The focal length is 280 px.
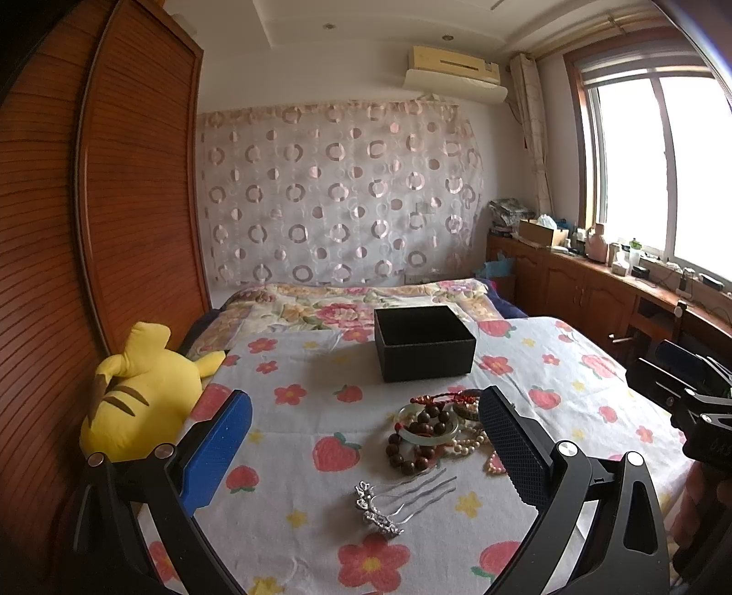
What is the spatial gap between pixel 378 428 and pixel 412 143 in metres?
2.194

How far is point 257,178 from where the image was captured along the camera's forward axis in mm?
1879

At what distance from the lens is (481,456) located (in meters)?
0.246

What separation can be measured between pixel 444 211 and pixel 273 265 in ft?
4.743

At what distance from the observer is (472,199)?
2.105 metres

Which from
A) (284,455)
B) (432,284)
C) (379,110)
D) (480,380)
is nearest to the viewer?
(284,455)

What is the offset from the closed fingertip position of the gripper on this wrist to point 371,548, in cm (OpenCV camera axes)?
(0.5, 15.2, 3.3)

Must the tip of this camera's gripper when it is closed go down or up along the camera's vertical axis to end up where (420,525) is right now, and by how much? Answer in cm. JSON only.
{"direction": "down", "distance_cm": 14.4}

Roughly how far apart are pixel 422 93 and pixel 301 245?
1628mm

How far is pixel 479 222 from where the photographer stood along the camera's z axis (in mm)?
2205

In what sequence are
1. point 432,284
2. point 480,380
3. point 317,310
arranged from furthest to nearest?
point 432,284
point 317,310
point 480,380

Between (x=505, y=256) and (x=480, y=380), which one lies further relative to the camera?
(x=505, y=256)

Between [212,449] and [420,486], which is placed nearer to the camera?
[212,449]

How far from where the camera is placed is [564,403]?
294 mm

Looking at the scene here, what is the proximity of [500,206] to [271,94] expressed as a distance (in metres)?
2.099

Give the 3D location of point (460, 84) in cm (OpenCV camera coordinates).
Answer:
(74.5, -177.3, 157.5)

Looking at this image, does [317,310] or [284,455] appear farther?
[317,310]

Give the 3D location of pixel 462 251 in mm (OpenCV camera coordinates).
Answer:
(826, -504, 2261)

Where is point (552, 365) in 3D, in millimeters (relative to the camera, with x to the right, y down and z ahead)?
(305, 88, 379)

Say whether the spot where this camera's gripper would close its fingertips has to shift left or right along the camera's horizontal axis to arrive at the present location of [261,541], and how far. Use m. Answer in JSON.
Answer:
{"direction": "left", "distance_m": 0.086}

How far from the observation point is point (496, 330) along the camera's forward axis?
50.1 centimetres

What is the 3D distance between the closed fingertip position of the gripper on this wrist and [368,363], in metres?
0.291

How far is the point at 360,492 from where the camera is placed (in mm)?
211

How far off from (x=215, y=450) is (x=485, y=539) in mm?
220

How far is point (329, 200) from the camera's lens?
202.5 cm

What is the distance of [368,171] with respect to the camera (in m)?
1.970

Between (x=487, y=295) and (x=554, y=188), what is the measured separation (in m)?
1.321
